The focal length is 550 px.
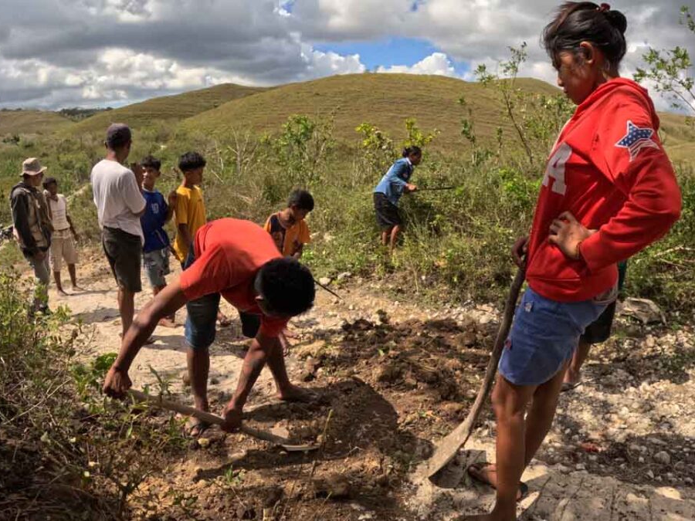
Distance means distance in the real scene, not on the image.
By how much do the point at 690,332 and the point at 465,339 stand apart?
1.55 m

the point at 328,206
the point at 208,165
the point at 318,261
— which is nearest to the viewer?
the point at 318,261

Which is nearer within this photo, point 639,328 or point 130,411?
point 130,411

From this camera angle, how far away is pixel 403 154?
6.30m

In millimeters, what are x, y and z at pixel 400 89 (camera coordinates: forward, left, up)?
(35369, -3426, 11085)

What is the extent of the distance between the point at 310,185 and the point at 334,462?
6.10 meters

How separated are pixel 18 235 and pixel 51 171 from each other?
19.7 m

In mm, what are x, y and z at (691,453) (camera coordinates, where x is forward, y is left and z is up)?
(2742, -1746, -980)

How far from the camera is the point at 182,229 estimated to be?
4276 millimetres

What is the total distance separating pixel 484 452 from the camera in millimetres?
2815

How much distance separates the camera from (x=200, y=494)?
2553mm

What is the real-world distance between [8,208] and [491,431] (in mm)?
17103

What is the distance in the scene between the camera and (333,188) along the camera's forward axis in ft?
26.2

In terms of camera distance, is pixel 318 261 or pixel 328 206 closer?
pixel 318 261

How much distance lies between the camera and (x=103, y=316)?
17.6 ft

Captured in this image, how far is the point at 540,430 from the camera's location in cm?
210

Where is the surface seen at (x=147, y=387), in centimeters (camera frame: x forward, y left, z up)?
(232, 84, -53)

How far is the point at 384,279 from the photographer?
5.45m

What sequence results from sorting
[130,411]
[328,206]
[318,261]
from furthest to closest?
[328,206]
[318,261]
[130,411]

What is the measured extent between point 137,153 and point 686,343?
72.6 feet

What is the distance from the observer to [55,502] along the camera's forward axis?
217 cm

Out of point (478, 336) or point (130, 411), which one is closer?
point (130, 411)

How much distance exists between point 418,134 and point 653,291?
172 inches
